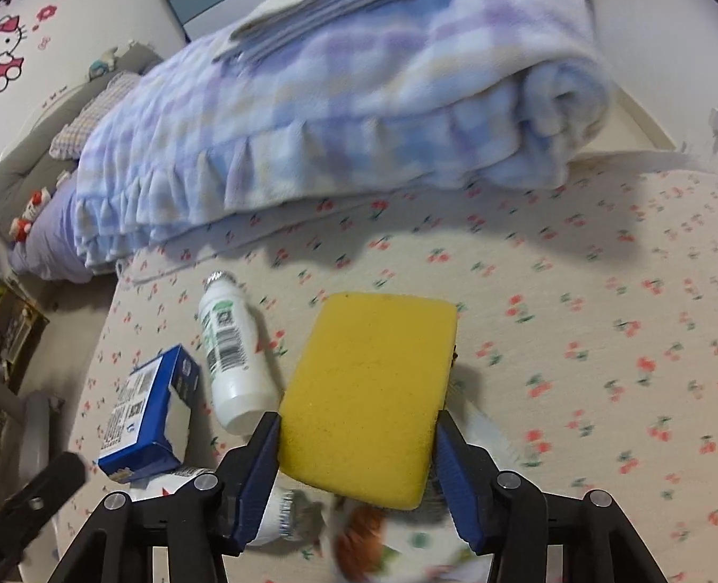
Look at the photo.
what depth is the yellow sponge at (372, 398) at
(in inches) Roughly is fine.
4 inches
what depth is the folded blue checked blanket at (356, 111) at
(in inches) Roughly is fine.
7 inches
what depth is point (104, 447) at
(in inches) Roughly is fine.
5 inches
what depth is point (529, 428) at
(in inches) Roughly is fine.
5 inches
